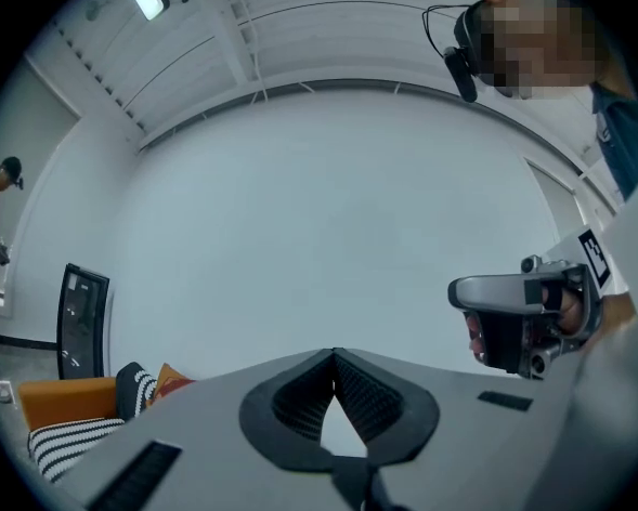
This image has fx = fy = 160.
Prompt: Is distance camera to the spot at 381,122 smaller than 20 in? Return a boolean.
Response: false

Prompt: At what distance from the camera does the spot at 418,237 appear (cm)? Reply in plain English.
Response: Along the camera's viewing axis, the spot at 418,237 is 50.1 cm out.

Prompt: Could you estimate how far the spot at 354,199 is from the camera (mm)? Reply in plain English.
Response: The spot at 354,199 is at a depth of 589 mm.

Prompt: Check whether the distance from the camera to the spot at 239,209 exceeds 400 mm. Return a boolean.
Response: true

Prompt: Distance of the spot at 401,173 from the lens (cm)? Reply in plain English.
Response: The camera sees the spot at 401,173 at a depth of 59.7 cm.

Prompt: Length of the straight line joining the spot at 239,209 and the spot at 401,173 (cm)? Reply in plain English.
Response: From the spot at 239,209 to the spot at 401,173 it is 69.9 cm.

